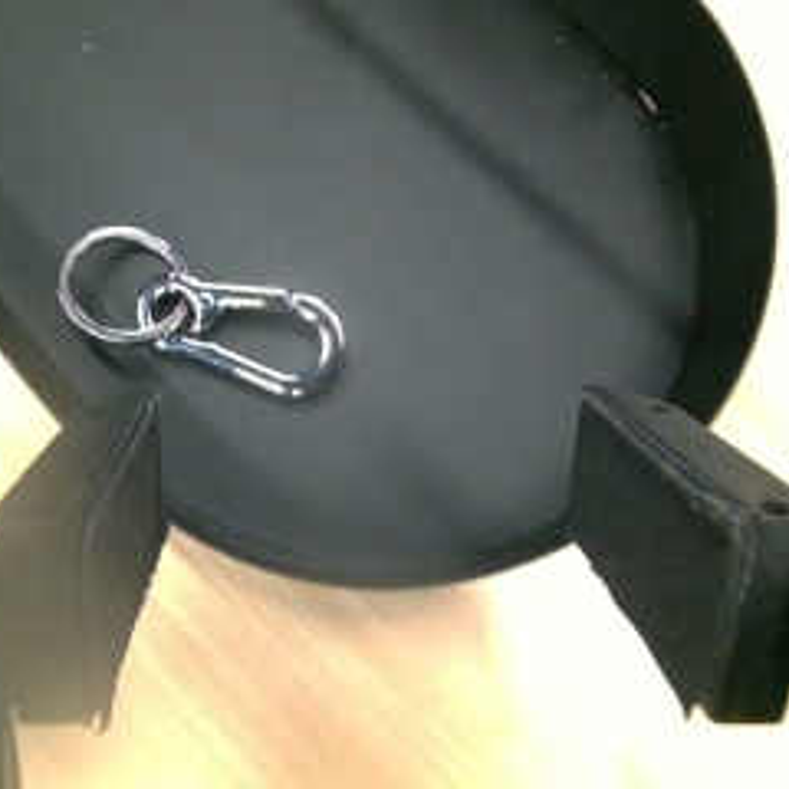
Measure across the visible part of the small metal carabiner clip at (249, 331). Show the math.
Actual size ~ 4.9 cm
Edge pixels: (143, 296), (340, 361)
Size in pixels = sqrt((340 - 143)**2 + (361 - 296)**2) = 207 px
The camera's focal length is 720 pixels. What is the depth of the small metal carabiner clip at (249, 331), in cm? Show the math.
Depth = focal length * actual size / size in pixels = 720 * 4.9 / 207 = 17.0 cm
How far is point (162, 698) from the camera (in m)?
0.15
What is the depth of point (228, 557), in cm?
15.9
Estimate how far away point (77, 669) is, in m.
0.07
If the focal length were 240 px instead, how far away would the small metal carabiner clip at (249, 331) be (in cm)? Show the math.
Depth = focal length * actual size / size in pixels = 240 * 4.9 / 207 = 5.7 cm
